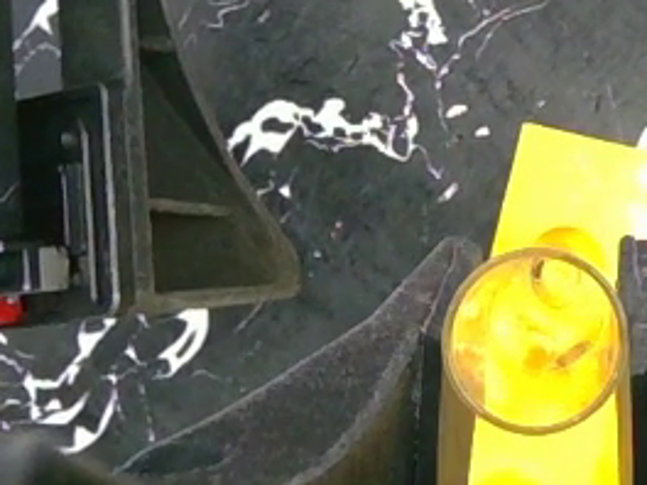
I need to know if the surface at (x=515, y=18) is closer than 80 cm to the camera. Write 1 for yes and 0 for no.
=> 1
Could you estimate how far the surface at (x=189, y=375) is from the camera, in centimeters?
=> Depth: 38.9 cm.
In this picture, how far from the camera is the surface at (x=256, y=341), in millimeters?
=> Around 384 mm.
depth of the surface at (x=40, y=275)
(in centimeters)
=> Maybe 23.8 cm.
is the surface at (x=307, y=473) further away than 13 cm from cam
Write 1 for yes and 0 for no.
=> 0
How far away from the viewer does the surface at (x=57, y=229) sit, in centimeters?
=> It's about 25.1 cm away.
